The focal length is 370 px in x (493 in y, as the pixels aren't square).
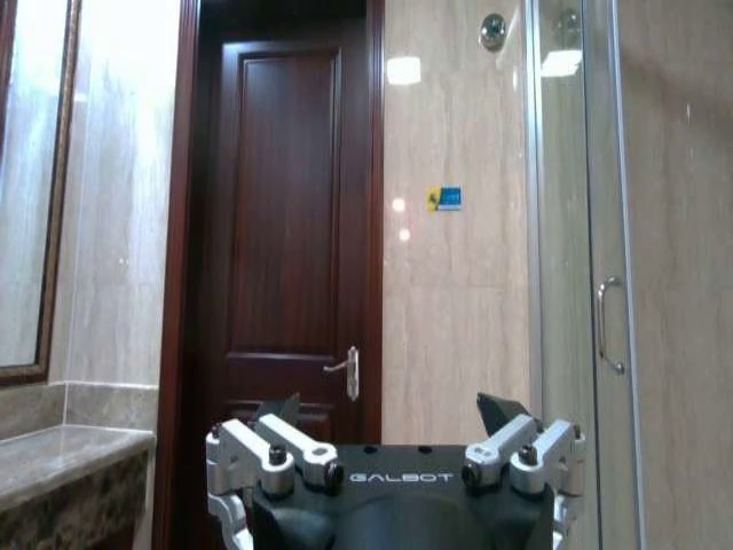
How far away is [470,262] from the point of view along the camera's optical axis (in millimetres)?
1314

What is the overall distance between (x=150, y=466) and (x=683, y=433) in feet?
5.941

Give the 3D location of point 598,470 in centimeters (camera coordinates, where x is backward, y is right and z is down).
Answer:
(-85.8, 53.0, 33.1)

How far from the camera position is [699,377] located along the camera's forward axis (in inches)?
47.38

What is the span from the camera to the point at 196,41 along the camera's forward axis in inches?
58.39

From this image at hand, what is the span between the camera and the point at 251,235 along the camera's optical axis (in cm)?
149.9

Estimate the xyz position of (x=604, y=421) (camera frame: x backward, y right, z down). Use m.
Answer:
(-0.846, 0.535, 0.242)

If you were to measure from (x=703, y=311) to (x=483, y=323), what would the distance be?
71.2 cm

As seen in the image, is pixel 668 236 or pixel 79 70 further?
pixel 79 70

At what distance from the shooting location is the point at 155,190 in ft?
4.779

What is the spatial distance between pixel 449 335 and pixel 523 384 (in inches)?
10.81

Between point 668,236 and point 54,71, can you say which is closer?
point 668,236

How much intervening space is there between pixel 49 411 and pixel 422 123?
5.088ft

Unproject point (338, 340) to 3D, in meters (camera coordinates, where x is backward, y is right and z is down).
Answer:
(-1.420, -0.120, 0.173)

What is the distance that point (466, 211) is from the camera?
52.51 inches

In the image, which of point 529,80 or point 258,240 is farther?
point 258,240

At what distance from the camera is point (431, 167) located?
1.361 m

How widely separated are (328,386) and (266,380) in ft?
0.796

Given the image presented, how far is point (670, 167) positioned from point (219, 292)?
66.36 inches

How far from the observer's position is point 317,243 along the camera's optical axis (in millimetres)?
1469

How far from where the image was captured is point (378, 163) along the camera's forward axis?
1.360 metres
